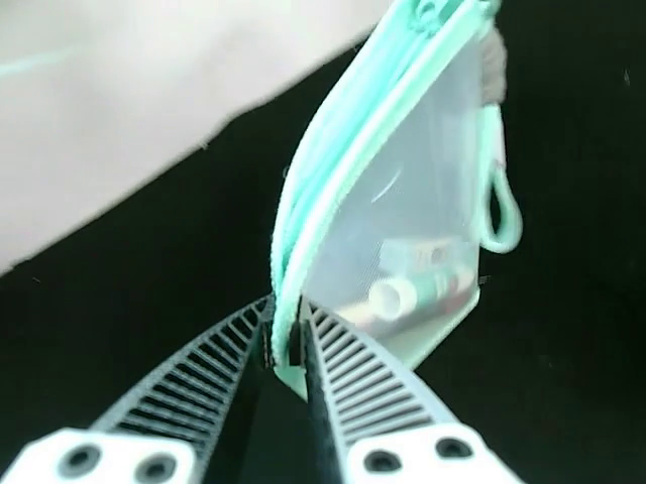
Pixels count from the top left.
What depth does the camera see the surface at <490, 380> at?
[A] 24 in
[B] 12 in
[B] 12 in

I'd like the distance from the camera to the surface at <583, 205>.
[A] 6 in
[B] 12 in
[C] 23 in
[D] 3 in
[B] 12 in

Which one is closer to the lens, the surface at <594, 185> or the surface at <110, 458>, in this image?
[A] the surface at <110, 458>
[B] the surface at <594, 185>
[A] the surface at <110, 458>

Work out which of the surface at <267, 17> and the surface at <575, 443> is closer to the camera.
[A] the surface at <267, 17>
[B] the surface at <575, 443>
[B] the surface at <575, 443>

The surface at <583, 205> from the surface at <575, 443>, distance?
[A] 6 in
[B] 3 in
[A] 6 in

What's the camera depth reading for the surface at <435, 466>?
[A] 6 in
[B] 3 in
[B] 3 in

